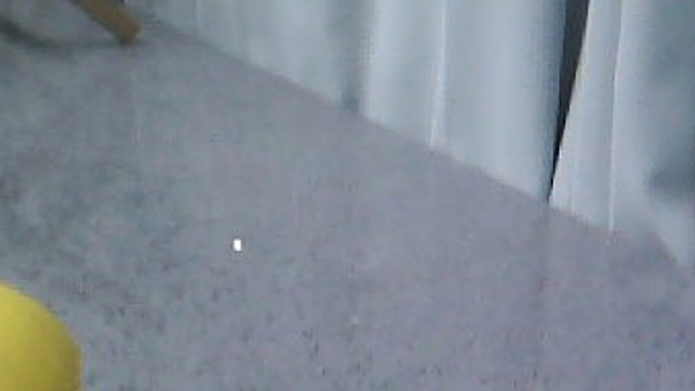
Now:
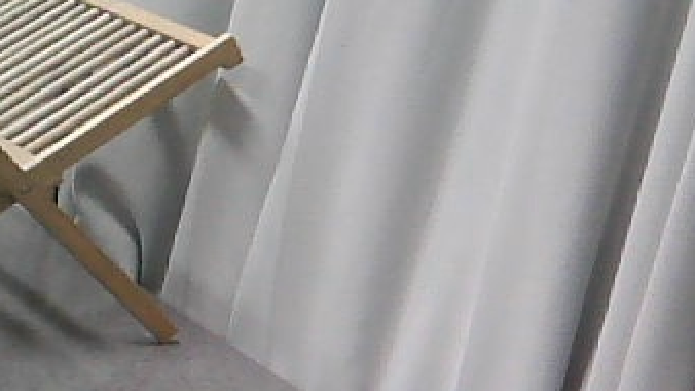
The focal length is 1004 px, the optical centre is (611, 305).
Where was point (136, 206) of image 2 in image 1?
out of view
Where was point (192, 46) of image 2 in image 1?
out of view
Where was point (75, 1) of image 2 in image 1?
out of view
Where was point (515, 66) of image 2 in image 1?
out of view
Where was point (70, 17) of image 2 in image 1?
out of view
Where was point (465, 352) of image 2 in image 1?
out of view
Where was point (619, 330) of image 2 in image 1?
out of view
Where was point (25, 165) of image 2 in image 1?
out of view
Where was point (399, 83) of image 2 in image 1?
out of view
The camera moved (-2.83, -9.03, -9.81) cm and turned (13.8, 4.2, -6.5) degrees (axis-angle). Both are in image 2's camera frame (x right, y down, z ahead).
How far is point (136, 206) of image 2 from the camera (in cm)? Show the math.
Match in image 1: out of view, so can't triangulate
Depth by eye ≈ 101.8 cm
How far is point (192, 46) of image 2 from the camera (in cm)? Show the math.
Match in image 1: out of view, so can't triangulate
Depth by eye ≈ 86.2 cm
